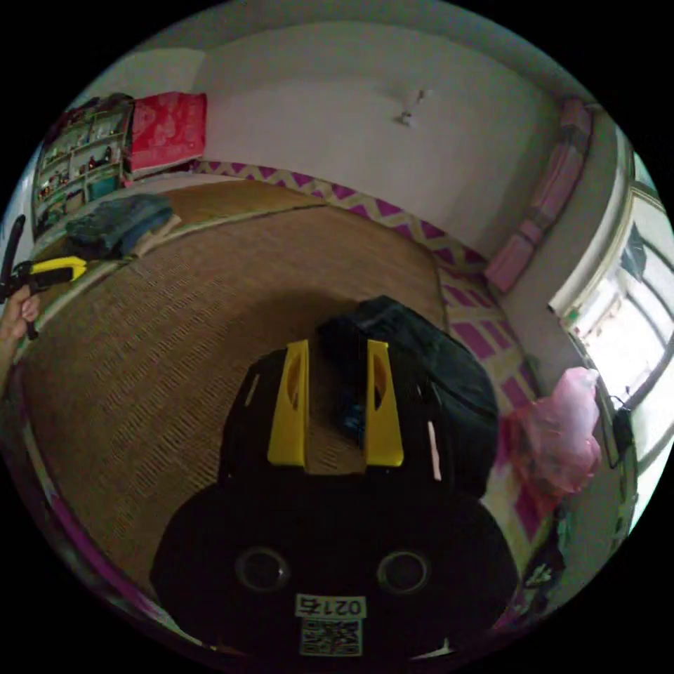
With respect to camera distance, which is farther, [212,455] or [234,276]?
[234,276]

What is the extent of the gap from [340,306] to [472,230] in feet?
6.810

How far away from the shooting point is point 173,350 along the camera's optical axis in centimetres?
30.6

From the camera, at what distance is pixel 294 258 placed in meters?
0.687

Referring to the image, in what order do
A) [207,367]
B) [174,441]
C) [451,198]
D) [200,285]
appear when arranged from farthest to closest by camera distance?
1. [451,198]
2. [200,285]
3. [207,367]
4. [174,441]

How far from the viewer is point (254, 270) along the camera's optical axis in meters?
0.558

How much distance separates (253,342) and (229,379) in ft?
0.312

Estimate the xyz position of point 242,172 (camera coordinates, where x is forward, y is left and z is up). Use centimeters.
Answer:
(204.3, 126.7, 239.3)

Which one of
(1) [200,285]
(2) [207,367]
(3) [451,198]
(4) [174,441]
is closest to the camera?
(4) [174,441]

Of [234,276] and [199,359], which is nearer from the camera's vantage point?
[199,359]

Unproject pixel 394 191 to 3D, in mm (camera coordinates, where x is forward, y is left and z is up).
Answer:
(1682, -659, 1571)

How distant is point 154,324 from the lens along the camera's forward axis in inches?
12.82

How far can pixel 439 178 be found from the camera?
4.674 feet

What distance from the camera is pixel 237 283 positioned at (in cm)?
49.2

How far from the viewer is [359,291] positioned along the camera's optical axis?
650mm

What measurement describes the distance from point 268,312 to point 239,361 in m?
0.152

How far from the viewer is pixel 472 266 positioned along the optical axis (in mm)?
1781

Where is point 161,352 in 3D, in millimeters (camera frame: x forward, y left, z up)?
(294, 323, -21)

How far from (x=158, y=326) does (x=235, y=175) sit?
124.06 inches

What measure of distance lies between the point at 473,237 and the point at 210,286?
236.6cm

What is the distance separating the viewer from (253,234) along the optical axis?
2.433 feet

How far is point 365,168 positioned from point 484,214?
1.350 metres
